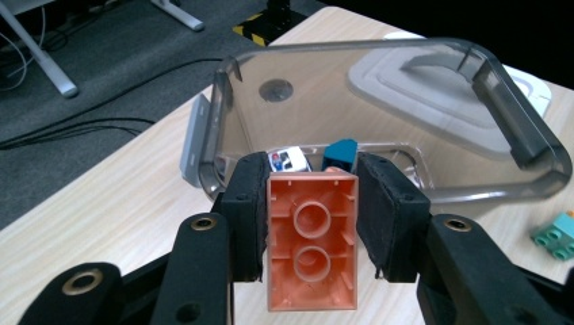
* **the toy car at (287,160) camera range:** 30.0 centimeters.
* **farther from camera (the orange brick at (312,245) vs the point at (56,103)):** The point at (56,103).
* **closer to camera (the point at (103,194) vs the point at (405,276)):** The point at (405,276).
